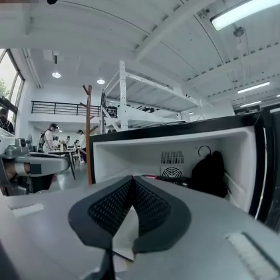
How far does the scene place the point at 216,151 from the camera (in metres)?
0.298

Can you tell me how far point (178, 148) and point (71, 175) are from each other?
10.401ft

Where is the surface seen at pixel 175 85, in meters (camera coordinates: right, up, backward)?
(0.992, 1.478, -2.432)

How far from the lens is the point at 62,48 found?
879 mm

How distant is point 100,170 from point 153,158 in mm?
216

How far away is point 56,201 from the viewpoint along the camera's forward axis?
1.93 inches

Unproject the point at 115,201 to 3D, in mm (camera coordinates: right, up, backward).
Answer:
(-20, -52, -77)

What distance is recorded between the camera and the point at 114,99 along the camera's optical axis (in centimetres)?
136.4

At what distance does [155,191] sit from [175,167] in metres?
0.329

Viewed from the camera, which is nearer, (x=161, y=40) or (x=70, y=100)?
(x=161, y=40)

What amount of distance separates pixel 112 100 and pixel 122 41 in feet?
3.683

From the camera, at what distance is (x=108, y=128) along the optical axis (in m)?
1.293

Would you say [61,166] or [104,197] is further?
[61,166]

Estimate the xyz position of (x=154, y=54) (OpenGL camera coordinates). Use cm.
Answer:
(32.5, 173.5, -161.8)

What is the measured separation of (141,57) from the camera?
4.832 ft

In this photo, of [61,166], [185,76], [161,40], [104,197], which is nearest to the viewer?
[104,197]

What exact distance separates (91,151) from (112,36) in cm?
190.8

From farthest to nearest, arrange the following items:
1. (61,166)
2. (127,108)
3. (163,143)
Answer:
(127,108)
(163,143)
(61,166)

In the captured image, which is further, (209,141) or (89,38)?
(89,38)

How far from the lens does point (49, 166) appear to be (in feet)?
0.483

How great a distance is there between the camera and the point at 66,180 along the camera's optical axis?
209.3 cm

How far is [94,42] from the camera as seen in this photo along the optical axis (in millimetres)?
1082

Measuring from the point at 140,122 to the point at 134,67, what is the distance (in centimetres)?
141.6
